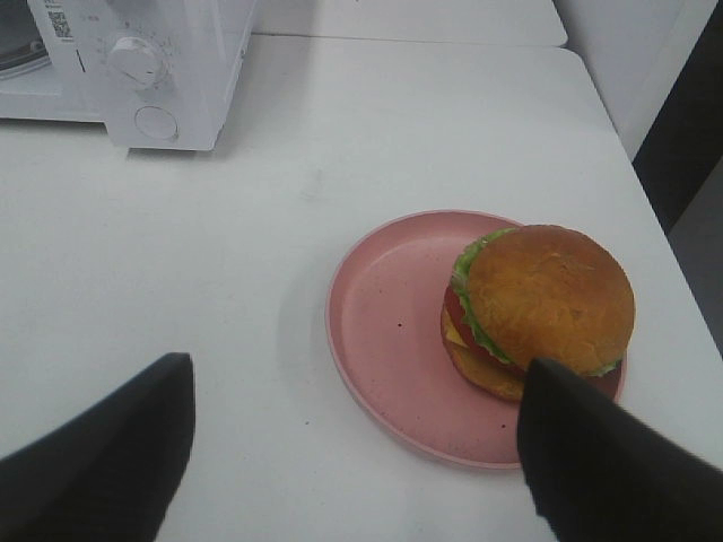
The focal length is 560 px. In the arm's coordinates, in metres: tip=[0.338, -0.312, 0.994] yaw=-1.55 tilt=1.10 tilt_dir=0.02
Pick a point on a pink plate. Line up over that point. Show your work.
Pink plate: pixel (384, 328)
Going straight down, the gripper lands: below the picture
Error right in the picture ≈ 0.025 m
Error up in the picture ≈ 0.176 m
Picture right, in the arm's axes = (cos(yaw), sin(yaw)) = (cos(-1.55), sin(-1.55)) = (0.021, -1.000)
Picture up, in the arm's axes = (-sin(yaw), cos(yaw)) = (1.000, 0.021)
Move = error right × picture right + error up × picture up = 0.025 × (0.021, -1.000) + 0.176 × (1.000, 0.021) = (0.177, -0.021) m
New position = tip + move = (0.338, -0.312) + (0.177, -0.021) = (0.515, -0.333) m
Distance to move = √(0.177² + (-0.021)²) = 0.178 m
Lined up already (within 0.02 m)? 0.178 ≥ 0.02, so no
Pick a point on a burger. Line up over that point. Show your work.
Burger: pixel (542, 311)
Going straight down, the gripper lands: below the picture
Error right in the picture ≈ 0.109 m
Error up in the picture ≈ 0.132 m
Picture right, in the arm's axes = (cos(yaw), sin(yaw)) = (cos(-1.55), sin(-1.55)) = (0.021, -1.000)
Picture up, in the arm's axes = (-sin(yaw), cos(yaw)) = (1.000, 0.021)
Move = error right × picture right + error up × picture up = 0.109 × (0.021, -1.000) + 0.132 × (1.000, 0.021) = (0.134, -0.106) m
New position = tip + move = (0.338, -0.312) + (0.134, -0.106) = (0.472, -0.418) m
Distance to move = √(0.134² + (-0.106)²) = 0.171 m
Lined up already (within 0.02 m)? 0.171 ≥ 0.02, so no
